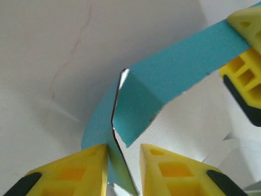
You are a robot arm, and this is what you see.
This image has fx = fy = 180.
Determine how far the end effector tips are from the thin card paper box at (170,77). I need it in inches. Answer: 1.8 in
